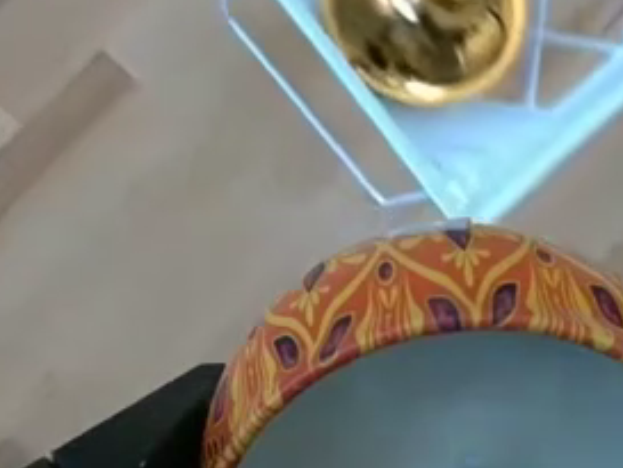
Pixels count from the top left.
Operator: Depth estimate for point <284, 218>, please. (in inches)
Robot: Approximately 14.9 in
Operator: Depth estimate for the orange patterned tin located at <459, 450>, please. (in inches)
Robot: Approximately 3.3 in
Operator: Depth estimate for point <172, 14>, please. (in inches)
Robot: Approximately 14.5 in
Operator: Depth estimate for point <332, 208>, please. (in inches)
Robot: Approximately 15.1 in
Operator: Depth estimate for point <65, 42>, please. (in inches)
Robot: Approximately 14.3 in
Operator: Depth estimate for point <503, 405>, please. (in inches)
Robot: Approximately 3.2 in
